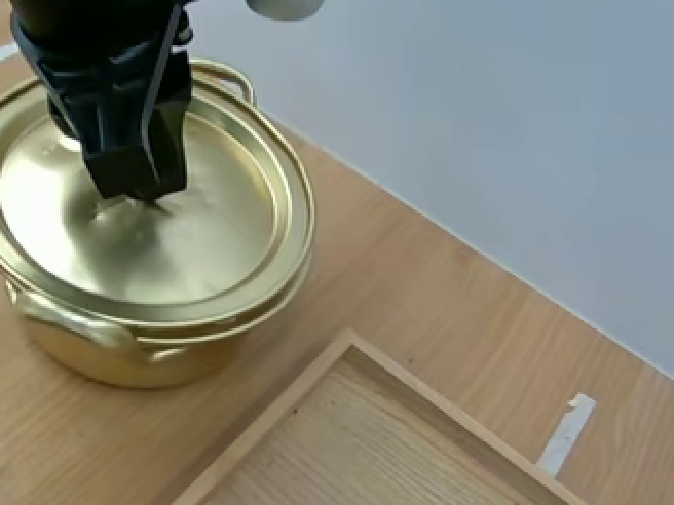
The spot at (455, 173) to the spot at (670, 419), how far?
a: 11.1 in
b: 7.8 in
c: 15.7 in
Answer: b
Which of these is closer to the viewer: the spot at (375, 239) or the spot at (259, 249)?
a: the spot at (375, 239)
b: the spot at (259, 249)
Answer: b
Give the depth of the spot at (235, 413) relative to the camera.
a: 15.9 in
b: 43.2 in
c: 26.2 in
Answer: a
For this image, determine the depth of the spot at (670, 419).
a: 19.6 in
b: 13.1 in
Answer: a
